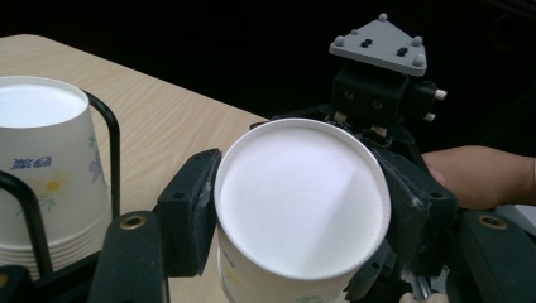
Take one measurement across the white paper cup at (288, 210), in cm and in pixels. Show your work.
Actual size ≈ 4.9 cm
Edge pixels: (216, 210), (389, 210)
Apparent size = 389 − 216 = 173 px
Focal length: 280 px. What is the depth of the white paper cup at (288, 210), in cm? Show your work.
Distance from the camera = focal length × actual size ÷ apparent size = 280 × 4.9 ÷ 173 = 7.9 cm
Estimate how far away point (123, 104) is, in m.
0.41
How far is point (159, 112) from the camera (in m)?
0.42
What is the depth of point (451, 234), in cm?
6.7
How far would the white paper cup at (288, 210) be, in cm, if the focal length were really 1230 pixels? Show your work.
Distance from the camera = focal length × actual size ÷ apparent size = 1230 × 4.9 ÷ 173 = 34.8 cm
